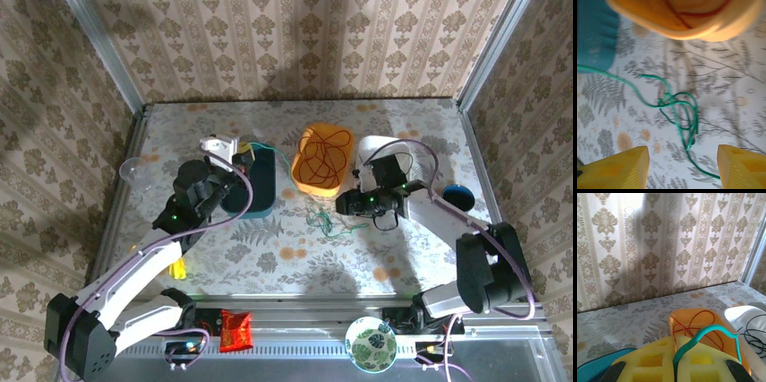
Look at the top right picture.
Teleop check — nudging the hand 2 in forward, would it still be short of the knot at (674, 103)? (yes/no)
Yes.
